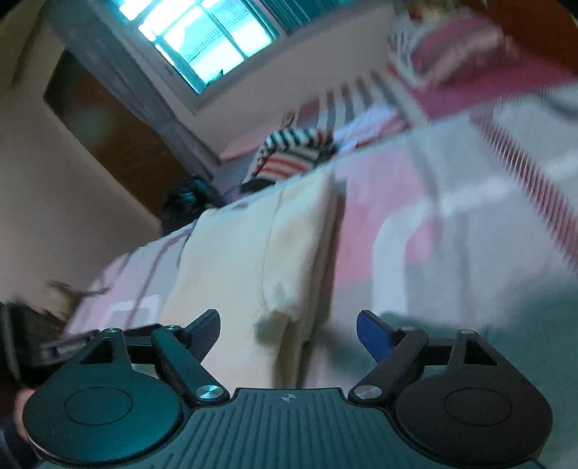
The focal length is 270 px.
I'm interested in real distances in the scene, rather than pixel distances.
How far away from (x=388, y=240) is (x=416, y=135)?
0.523ft

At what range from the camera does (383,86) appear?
1094 mm

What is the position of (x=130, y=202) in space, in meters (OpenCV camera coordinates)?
(-1.625, -0.490, 2.433)

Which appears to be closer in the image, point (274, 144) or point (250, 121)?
point (274, 144)

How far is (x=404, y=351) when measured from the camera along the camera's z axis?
74mm

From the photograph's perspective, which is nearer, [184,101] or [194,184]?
[194,184]

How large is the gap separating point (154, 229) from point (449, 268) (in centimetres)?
294.1

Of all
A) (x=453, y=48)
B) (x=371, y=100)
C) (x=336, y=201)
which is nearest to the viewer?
(x=336, y=201)

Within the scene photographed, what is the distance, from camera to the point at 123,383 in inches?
2.06

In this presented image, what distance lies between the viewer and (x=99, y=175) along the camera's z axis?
2174mm

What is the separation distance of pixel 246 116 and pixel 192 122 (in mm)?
434

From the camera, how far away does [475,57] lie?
0.63 metres

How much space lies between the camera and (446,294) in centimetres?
14.8

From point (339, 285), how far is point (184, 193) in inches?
35.02

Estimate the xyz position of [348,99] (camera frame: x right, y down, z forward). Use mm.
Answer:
(318, -779, 1220)

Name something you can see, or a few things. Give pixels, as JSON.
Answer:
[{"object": "window", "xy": [202, 43]}]

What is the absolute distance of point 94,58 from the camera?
1.21 metres

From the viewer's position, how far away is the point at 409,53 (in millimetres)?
844
